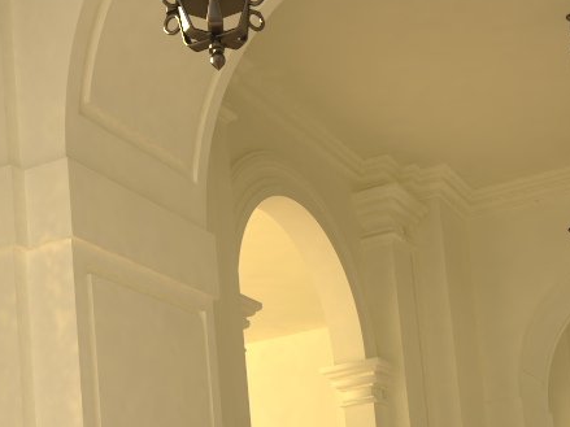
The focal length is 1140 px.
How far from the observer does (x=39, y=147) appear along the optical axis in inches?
251

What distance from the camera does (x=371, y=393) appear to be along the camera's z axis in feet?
39.5

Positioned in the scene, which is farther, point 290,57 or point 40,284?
point 290,57

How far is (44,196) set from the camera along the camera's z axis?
622 cm

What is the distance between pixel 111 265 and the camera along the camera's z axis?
20.9ft

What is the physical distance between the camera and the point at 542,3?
34.0ft

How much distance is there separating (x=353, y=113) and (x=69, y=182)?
623 centimetres

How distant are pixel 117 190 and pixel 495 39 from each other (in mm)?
5365

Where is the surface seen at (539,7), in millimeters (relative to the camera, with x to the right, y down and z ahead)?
(2204, -1730, 10427)

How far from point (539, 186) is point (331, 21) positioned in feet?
15.1

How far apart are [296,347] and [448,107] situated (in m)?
8.84

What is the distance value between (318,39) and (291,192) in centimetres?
147

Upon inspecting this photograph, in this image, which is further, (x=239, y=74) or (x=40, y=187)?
(x=239, y=74)

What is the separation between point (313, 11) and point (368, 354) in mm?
3714

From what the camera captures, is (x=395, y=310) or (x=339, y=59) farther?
(x=395, y=310)

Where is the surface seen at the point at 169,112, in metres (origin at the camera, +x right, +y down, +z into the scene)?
(-0.69, -0.58, 7.21)

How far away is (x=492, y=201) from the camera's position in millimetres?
14182

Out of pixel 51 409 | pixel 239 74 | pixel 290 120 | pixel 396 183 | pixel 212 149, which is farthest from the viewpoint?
pixel 396 183

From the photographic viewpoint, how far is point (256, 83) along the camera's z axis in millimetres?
11157

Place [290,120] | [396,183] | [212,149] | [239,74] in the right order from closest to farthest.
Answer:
[212,149] < [239,74] < [290,120] < [396,183]

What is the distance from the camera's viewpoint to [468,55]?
11.1 m

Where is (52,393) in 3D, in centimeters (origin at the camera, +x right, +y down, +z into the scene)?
(-121, 92, 590)

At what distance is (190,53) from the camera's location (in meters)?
7.30
